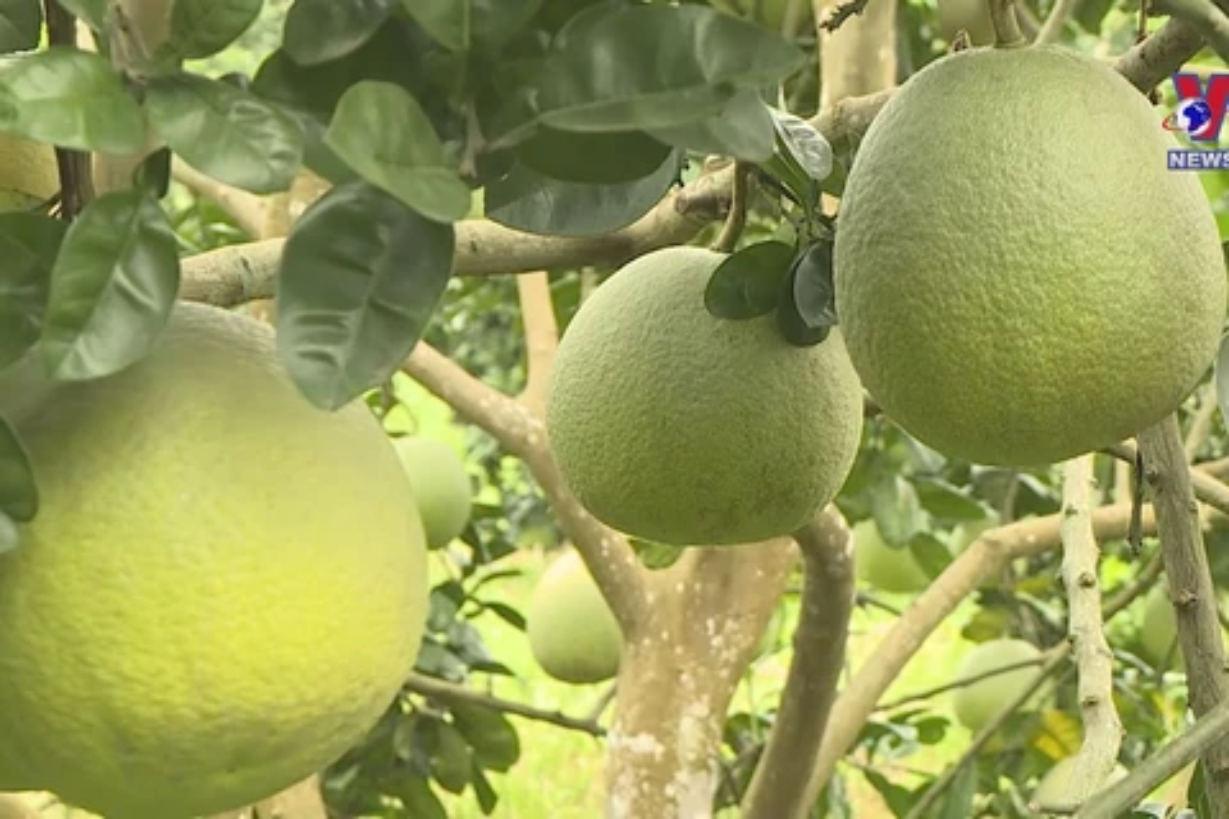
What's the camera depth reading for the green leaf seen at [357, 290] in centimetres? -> About 98 cm from the camera.
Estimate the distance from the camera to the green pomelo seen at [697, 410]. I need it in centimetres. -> Approximately 133 cm.
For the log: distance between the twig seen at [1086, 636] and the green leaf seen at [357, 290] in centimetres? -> Somewhere around 67 cm.
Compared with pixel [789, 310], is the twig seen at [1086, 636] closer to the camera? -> no
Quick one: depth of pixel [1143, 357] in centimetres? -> Approximately 116 cm.
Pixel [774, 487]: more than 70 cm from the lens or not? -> yes
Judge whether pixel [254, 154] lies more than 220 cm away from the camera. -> no
